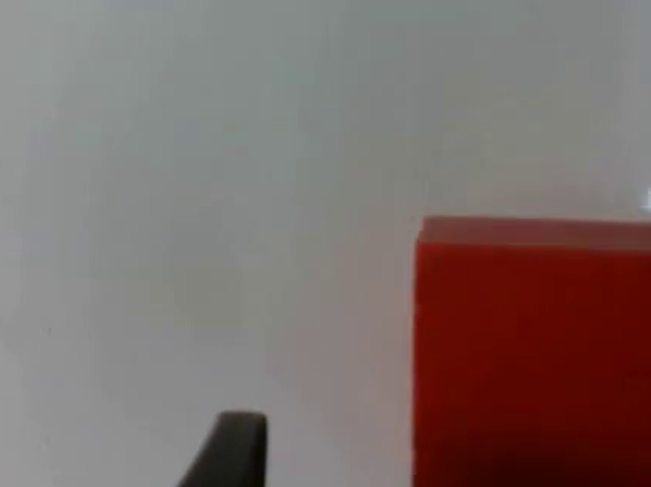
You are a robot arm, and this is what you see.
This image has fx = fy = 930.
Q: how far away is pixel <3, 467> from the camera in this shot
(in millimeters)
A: 212 millimeters.
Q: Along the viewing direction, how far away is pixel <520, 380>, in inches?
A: 5.4 inches.
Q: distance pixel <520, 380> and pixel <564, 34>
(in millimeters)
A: 80 millimeters.
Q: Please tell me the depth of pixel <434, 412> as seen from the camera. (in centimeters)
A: 13.9 centimeters.
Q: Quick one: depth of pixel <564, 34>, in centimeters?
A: 18.4 centimeters.
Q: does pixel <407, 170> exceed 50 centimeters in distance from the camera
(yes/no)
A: No.
